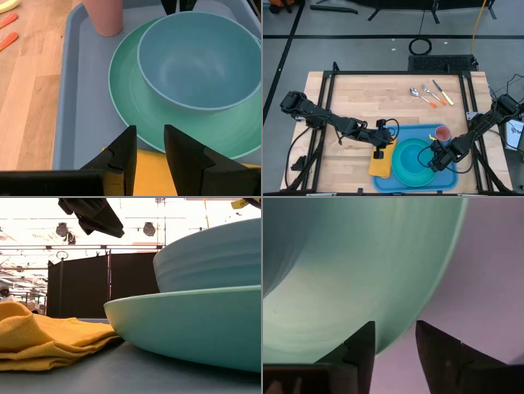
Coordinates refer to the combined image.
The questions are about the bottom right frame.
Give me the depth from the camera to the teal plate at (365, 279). It's roughly 0.119 m from the lens.
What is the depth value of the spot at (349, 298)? Roughly 0.123 m from the viewpoint.
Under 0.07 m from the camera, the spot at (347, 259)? nope
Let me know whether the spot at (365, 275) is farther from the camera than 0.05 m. yep
